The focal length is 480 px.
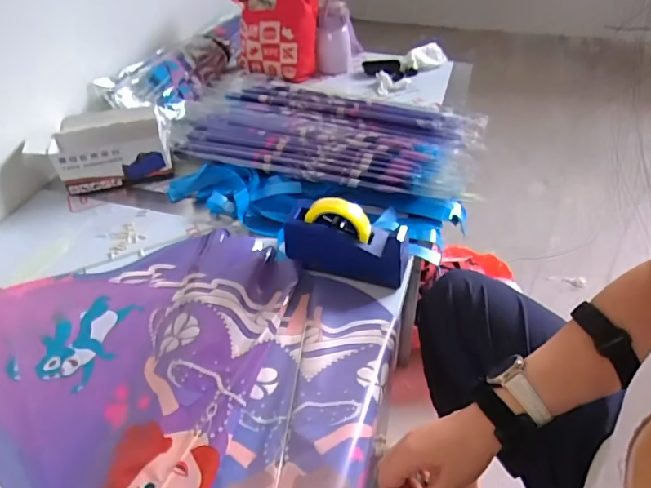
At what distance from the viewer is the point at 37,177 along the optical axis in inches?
40.80

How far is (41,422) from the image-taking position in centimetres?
66.5

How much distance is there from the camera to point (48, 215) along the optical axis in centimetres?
98.7

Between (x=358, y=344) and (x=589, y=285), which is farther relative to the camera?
(x=589, y=285)

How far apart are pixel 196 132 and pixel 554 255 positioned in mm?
1090

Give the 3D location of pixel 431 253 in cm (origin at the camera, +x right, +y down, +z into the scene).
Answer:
(19.5, 1.7, 86.8)

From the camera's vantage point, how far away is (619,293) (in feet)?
1.398

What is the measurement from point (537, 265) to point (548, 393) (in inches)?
43.32

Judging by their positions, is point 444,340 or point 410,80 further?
point 410,80

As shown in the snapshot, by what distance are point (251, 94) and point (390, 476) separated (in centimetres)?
98.8

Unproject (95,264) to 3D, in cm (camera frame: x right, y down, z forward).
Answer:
(-41.3, 3.7, 88.3)

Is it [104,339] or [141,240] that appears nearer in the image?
[104,339]

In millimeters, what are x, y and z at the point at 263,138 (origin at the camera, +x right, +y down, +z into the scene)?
(-133, -228, 1041)

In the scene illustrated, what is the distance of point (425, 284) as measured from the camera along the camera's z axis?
1.226m

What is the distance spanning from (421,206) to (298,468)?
0.541 m

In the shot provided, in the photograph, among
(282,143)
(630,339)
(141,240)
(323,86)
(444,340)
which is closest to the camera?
(630,339)

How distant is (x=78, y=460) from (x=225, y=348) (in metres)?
0.220

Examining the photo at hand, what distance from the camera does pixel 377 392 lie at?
63.9cm

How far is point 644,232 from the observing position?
1.386 metres

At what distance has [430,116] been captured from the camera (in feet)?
3.685

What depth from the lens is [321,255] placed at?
80.0 centimetres

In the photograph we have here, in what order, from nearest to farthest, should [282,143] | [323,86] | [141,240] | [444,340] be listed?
1. [444,340]
2. [141,240]
3. [282,143]
4. [323,86]

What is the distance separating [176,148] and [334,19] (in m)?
0.654
